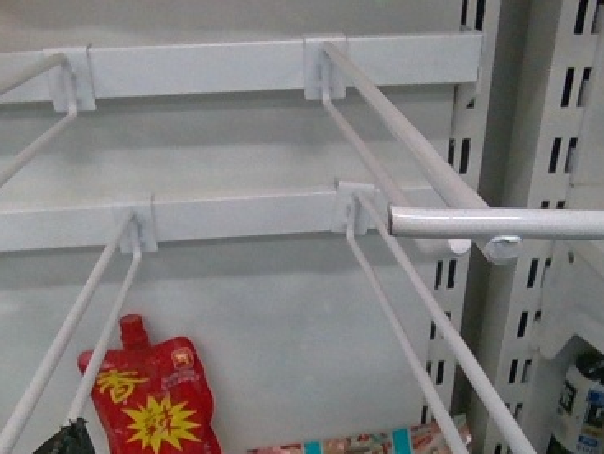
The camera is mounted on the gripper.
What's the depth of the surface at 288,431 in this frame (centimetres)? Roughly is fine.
56 centimetres
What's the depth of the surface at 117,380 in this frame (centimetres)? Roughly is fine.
51 centimetres
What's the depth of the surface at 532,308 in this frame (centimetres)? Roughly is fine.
55 centimetres
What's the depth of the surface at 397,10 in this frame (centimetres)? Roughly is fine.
43 centimetres
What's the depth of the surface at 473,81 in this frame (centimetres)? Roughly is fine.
43 centimetres
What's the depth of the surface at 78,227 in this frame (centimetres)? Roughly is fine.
43 centimetres
